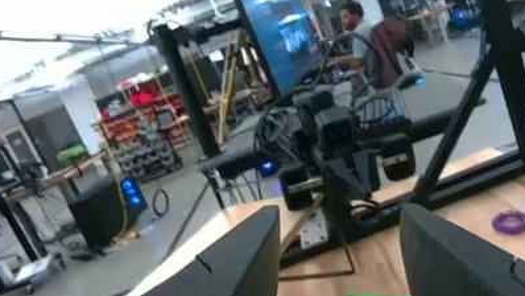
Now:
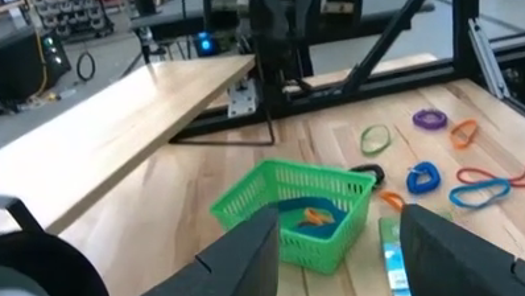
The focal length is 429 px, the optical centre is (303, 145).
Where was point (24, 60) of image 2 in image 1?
[107, 205]
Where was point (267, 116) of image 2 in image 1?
[341, 241]
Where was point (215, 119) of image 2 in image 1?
[290, 252]
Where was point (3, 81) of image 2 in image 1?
[90, 228]
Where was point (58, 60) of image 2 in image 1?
[136, 200]
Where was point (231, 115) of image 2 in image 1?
[305, 246]
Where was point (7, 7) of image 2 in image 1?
[92, 160]
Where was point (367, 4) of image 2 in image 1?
[417, 108]
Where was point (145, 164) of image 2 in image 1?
out of view
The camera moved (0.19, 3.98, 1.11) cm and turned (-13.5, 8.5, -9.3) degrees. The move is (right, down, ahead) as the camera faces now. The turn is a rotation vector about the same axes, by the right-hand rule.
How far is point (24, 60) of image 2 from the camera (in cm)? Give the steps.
Match in image 1: (107, 205)
Lens distortion: small
With the camera's turn undone = (107, 205) rotated by (13.5, -8.5, 9.3) degrees = (23, 63)
Disparity in y = 63 - 60 = 3 px, too small to triangulate
Estimated depth ≈ 384.9 cm
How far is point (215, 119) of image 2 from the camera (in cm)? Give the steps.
Match in image 1: (290, 252)
Lens distortion: small
With the camera's turn undone = (290, 252) rotated by (13.5, -8.5, 9.3) degrees = (218, 141)
Disparity in y = 141 - 119 = 22 px
Pixels from centre = 141 - 145 = -4 px
Depth = (focal length · move down - pixels from centre · move ahead) / disparity = (429 · 3.98 - (-4) · 1.11) / 22 = (1707.42 - (-4.44)) / 22 = 1711.86 / 22 = 77.8 cm
